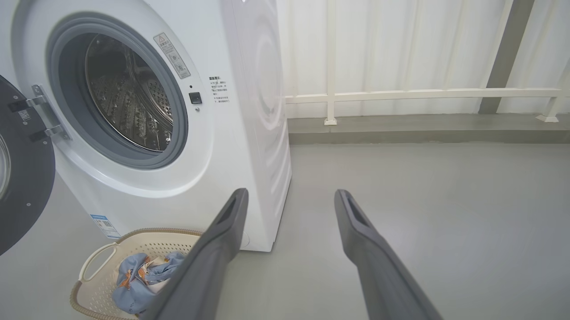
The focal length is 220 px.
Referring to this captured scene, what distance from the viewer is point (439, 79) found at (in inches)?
43.78

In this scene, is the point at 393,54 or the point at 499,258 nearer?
the point at 499,258

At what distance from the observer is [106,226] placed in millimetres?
697

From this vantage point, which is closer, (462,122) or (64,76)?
(64,76)

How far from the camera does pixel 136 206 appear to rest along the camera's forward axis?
0.612 metres

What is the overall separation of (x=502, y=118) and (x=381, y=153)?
2.438 feet

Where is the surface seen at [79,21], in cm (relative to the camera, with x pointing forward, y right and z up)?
(37.9, -37.7, 28.7)

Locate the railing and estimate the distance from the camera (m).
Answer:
(423, 94), 1.142 m

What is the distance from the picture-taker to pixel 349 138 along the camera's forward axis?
1.207m

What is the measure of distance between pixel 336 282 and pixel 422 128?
979mm

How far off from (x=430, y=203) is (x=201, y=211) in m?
0.756

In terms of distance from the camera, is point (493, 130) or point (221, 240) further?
point (493, 130)

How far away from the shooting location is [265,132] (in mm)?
557

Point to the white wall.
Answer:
(401, 45)

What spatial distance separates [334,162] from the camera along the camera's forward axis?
106.3 cm

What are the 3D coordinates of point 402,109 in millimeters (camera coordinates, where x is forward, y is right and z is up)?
(1331, 727, 418)

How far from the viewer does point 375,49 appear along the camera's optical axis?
1.110 m

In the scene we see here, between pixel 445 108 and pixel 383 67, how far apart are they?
485 mm

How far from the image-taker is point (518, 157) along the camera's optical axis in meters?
0.928
